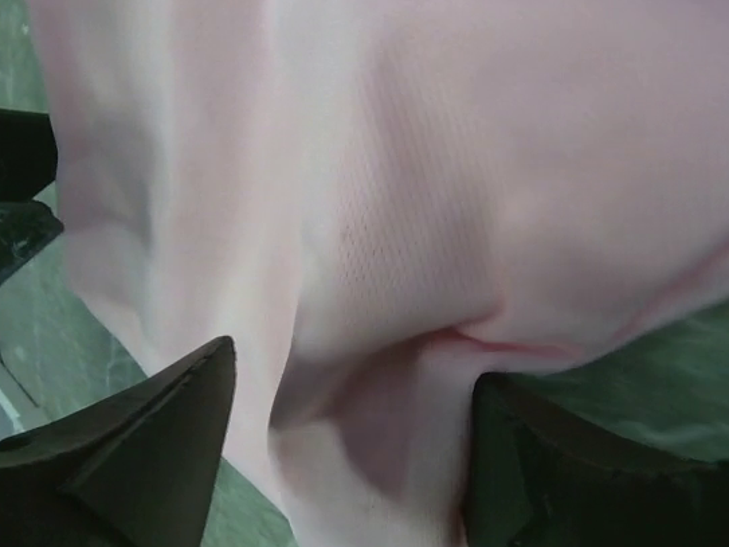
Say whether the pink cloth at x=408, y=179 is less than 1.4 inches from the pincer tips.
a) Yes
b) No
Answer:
b
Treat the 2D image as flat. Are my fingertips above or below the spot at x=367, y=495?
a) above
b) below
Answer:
a
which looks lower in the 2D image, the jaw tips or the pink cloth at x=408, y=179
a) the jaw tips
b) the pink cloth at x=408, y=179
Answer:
a
